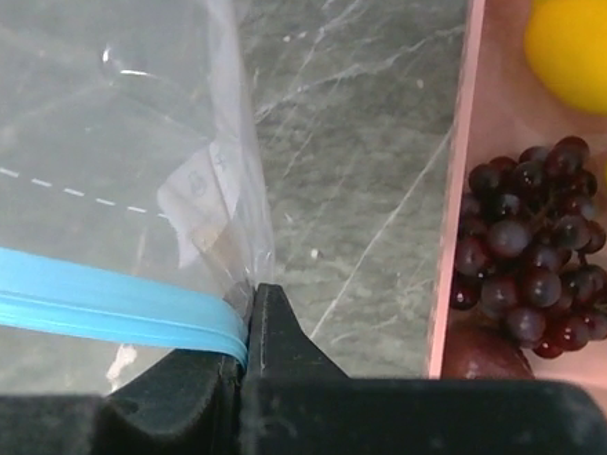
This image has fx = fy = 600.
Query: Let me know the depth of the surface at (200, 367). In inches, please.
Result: 3.6 inches.
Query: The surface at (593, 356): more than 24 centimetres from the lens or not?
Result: Yep.
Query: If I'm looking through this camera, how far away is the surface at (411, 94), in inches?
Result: 15.5 inches.
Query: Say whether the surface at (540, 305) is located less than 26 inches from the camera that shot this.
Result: Yep.
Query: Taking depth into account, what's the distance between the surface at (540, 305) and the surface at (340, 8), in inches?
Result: 8.9 inches.
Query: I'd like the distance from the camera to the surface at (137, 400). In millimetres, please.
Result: 75 millimetres.
